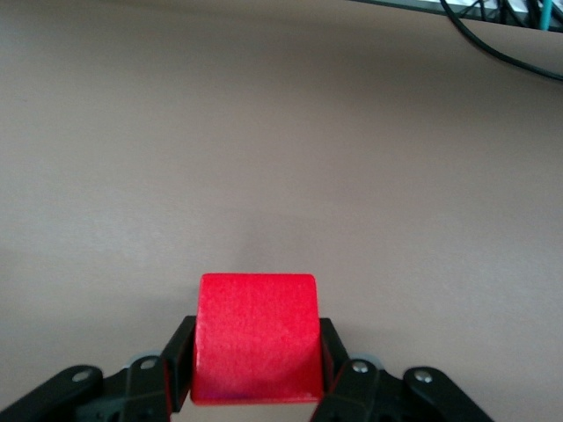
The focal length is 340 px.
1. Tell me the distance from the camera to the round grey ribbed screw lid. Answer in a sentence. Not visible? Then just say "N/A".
N/A
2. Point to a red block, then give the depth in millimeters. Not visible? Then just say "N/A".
(255, 338), 139 millimetres
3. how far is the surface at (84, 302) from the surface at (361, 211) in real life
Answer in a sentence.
Measured point to point, the surface at (361, 211) and the surface at (84, 302) are 243 millimetres apart.
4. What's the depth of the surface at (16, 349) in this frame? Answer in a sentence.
The distance from the camera to the surface at (16, 349) is 265 millimetres.
